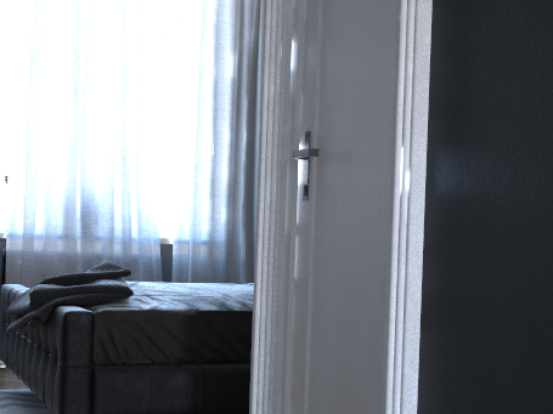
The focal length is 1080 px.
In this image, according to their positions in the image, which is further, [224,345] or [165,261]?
[165,261]

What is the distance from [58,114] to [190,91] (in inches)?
33.1

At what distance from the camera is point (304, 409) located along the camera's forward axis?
3.20 meters

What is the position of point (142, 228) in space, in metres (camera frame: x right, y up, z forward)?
(-0.83, -0.14, 6.87)

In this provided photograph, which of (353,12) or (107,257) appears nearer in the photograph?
(353,12)

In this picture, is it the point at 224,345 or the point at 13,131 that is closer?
the point at 224,345

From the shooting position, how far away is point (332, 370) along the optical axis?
3035 millimetres

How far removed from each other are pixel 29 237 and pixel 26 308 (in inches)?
91.8

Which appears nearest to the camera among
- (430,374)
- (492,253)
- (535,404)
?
(535,404)

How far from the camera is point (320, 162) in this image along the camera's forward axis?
126 inches

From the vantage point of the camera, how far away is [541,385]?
2004 millimetres

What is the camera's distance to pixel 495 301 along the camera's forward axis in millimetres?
2176

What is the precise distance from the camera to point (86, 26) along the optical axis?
6817mm

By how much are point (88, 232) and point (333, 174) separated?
12.8 ft

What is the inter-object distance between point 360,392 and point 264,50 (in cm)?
116

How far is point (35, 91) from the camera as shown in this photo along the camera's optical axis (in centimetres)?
670

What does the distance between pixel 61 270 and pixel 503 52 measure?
4.96 meters

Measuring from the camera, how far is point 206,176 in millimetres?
7096

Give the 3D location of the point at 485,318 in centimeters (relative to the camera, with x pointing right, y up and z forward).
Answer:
(43, -23, 221)

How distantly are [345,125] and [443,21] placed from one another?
64 centimetres

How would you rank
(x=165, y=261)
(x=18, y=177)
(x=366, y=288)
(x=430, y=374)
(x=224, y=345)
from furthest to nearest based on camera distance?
(x=165, y=261), (x=18, y=177), (x=224, y=345), (x=366, y=288), (x=430, y=374)

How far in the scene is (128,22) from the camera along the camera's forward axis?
6890 mm

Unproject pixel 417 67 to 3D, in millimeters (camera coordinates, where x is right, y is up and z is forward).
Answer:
(326, 324, 2491)
